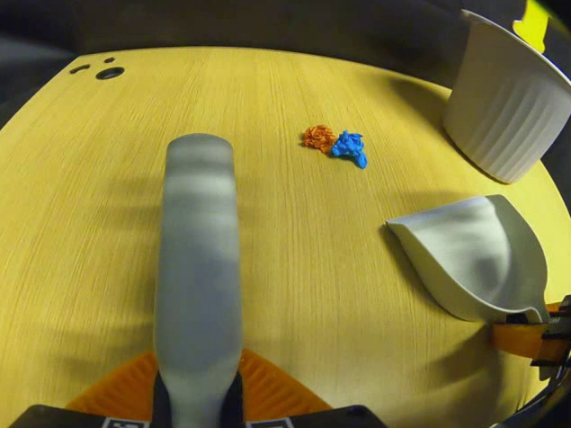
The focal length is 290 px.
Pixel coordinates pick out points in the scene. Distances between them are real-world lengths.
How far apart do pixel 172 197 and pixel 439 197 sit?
0.327m

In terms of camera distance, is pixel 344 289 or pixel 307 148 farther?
pixel 307 148

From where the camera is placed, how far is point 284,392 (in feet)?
0.300

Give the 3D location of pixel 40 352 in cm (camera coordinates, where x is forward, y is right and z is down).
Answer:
(13.6, -17.8, 12.8)

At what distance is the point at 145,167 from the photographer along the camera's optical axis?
267mm

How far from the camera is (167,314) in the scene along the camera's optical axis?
0.097 m

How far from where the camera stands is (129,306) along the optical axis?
18.4 cm

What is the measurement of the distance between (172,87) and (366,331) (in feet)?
1.389

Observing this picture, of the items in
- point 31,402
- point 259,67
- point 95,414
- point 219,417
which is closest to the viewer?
point 95,414

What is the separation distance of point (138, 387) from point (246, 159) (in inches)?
10.30

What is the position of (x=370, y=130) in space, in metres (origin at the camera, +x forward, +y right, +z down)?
(0.379, 0.125, -0.128)

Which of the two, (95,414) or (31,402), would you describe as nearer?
(95,414)

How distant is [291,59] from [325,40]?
0.089 metres

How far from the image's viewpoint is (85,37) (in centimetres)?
36.9

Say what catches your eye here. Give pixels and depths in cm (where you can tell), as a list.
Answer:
- wooden table [50, 249]: 19.0 cm
- bin [509, 110]
- grey broom [199, 249]: 11.0 cm
- dustpan [473, 254]

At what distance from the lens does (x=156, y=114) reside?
32.2 cm

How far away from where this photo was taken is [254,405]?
81mm

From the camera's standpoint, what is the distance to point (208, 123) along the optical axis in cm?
32.5
